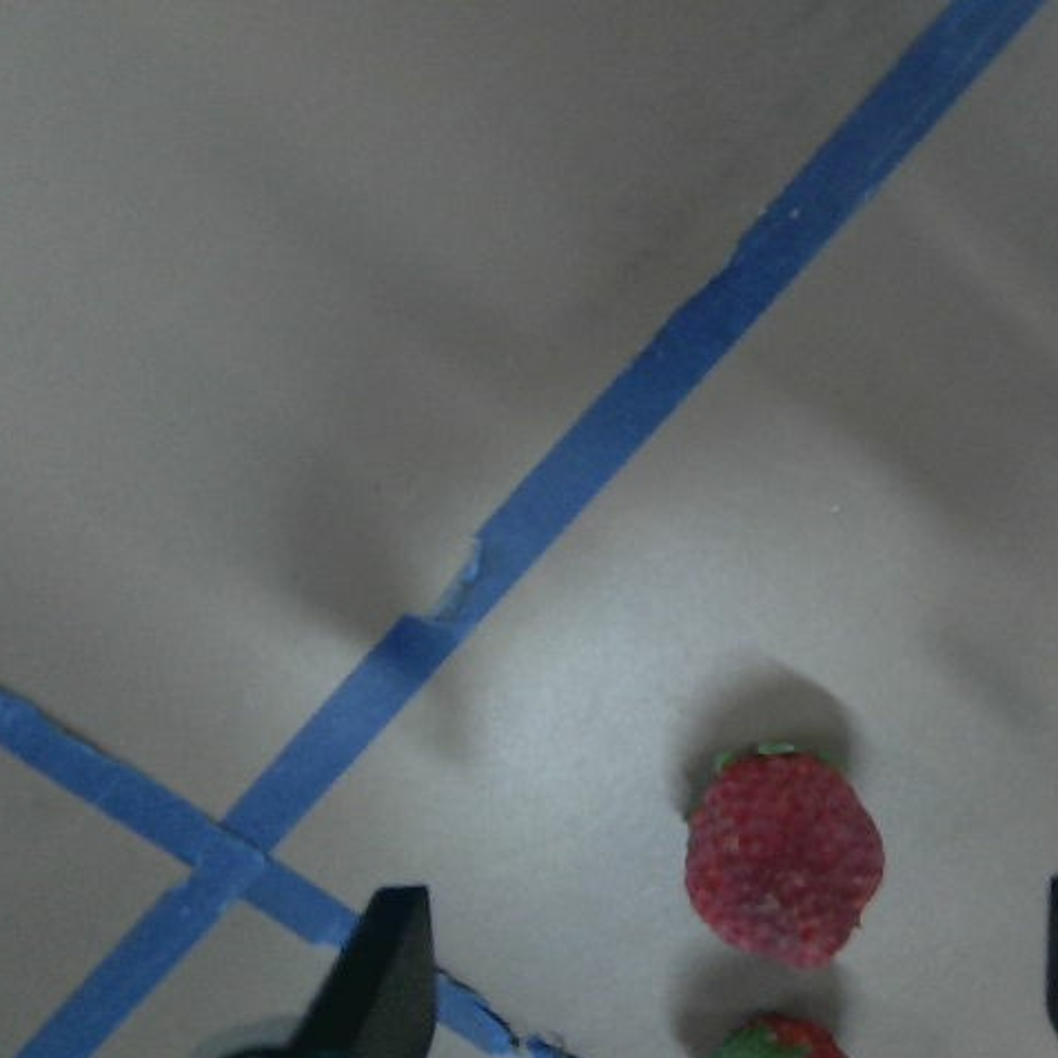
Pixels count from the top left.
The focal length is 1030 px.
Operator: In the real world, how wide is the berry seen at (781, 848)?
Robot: 2.9 centimetres
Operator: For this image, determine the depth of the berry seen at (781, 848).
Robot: 15.1 centimetres
